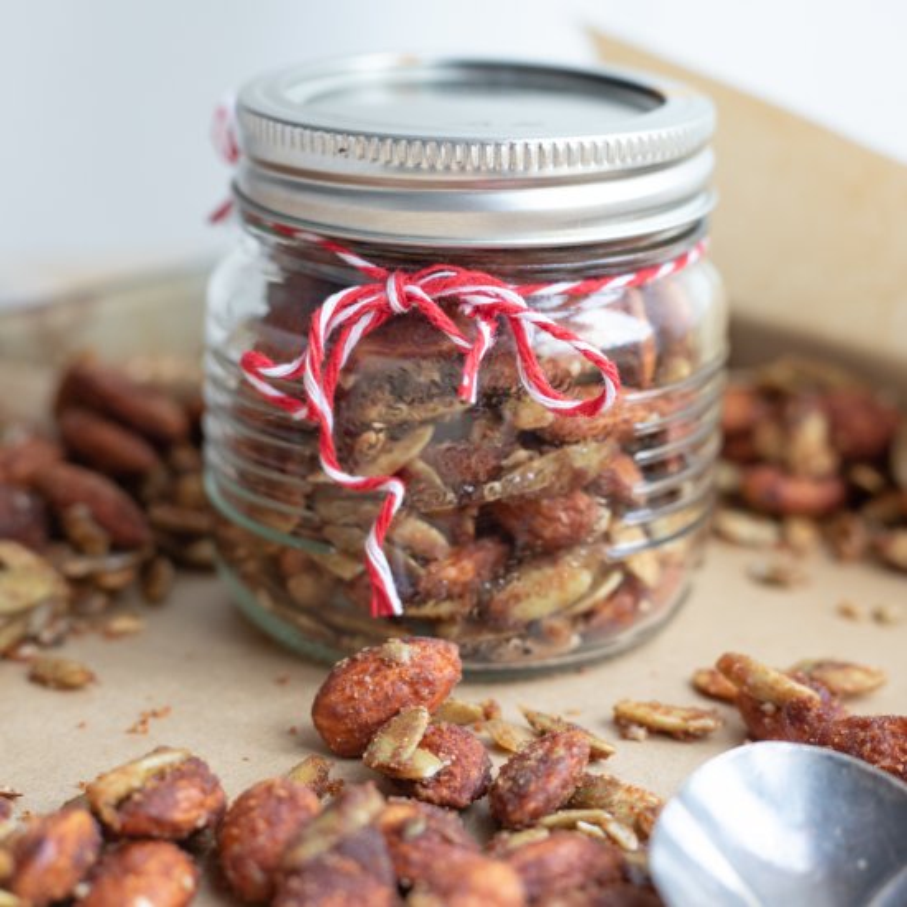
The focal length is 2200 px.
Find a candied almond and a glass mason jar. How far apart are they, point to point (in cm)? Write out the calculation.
Candied almond: at (383, 690), depth ≈ 31.7 cm
Glass mason jar: at (399, 408), depth ≈ 32.4 cm
Gap across the image ≈ 4.1 cm
Depth gap = 32.4 - 31.7 = 0.7 cm
Total distance = √(gap across the image² + depth gap²) = √(4.1² + 0.7²) = 4.2 cm
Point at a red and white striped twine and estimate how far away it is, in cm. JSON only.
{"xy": [424, 300], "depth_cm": 31.4}
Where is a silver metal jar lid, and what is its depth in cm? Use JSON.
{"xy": [474, 150], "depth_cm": 31.5}
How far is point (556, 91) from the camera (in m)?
0.38
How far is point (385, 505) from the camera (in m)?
0.32
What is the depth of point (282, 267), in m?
0.34
